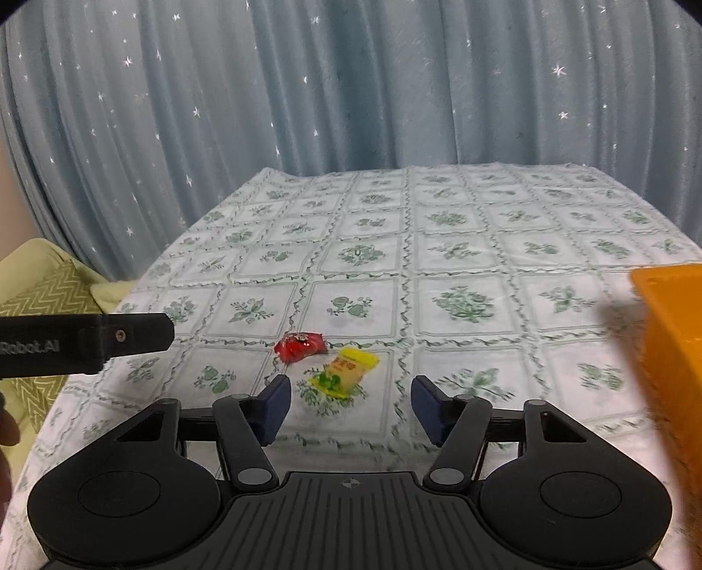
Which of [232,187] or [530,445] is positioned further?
[232,187]

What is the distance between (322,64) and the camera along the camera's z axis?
0.551m

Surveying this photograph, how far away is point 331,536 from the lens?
42mm

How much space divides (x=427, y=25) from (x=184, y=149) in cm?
62.9

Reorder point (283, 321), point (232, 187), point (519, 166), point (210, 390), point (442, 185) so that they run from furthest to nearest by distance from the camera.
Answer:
point (232, 187) → point (519, 166) → point (442, 185) → point (283, 321) → point (210, 390)

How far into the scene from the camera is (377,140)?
26.62 inches

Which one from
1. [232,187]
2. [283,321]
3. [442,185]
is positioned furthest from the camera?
[232,187]

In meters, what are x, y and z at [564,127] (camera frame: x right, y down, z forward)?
(0.455, -0.372, 0.511)

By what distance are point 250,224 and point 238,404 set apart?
1.469 ft

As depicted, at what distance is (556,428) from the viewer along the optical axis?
7.1 centimetres

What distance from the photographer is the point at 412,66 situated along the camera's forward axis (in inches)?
19.52

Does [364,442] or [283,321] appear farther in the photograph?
[283,321]

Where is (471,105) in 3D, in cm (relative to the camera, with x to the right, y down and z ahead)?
(24.7, -40.2, 54.7)

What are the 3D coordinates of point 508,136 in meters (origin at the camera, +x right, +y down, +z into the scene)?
(0.351, -0.370, 0.597)

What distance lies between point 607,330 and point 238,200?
615 millimetres

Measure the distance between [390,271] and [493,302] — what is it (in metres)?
0.107

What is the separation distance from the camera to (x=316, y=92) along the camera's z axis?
1.948 ft

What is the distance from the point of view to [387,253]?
1.152ft

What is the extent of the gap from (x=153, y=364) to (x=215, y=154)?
616 millimetres

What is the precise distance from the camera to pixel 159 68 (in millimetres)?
542

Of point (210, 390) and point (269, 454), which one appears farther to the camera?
point (210, 390)

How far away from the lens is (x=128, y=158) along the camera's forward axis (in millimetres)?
727

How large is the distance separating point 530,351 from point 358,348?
132mm
